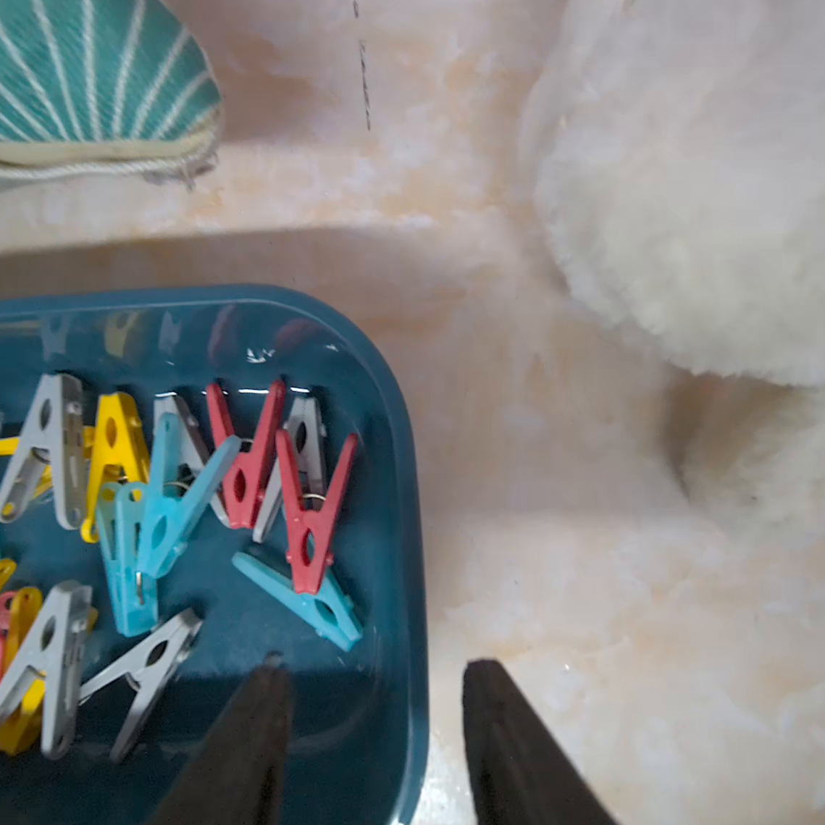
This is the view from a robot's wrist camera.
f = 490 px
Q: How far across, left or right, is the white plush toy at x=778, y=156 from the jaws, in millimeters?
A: 90 mm right.
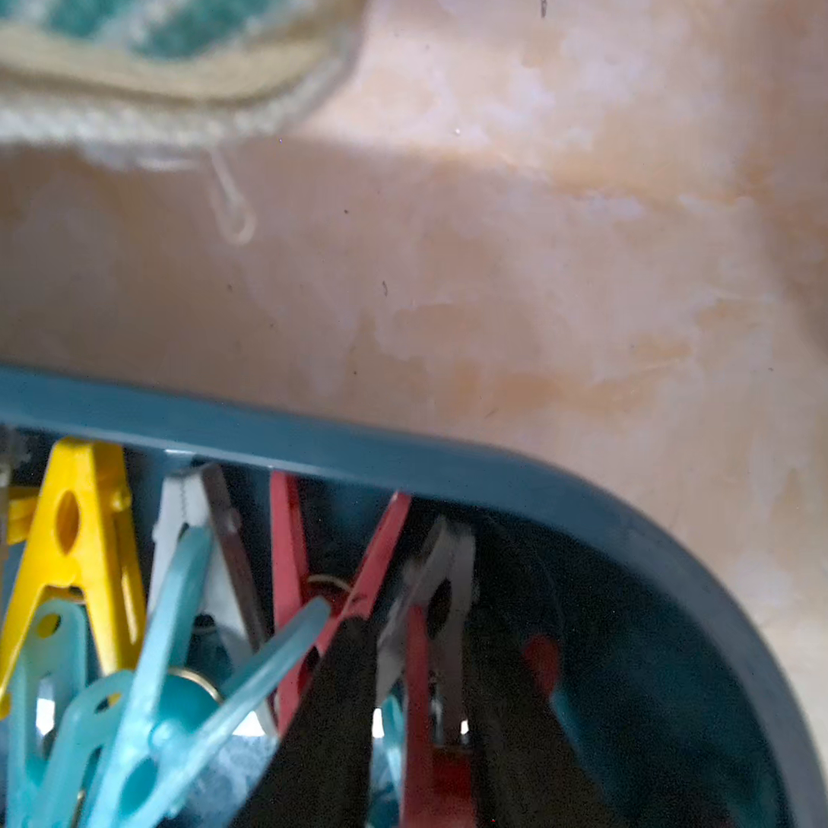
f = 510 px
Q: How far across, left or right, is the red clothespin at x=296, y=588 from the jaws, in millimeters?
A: 25 mm left.
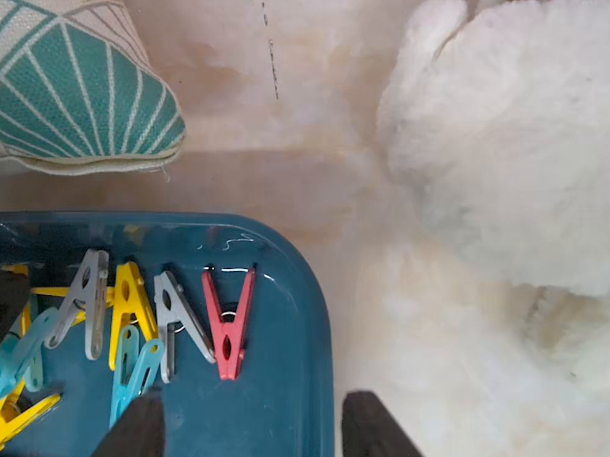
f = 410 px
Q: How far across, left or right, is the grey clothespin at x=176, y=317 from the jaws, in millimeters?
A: 42 mm left.
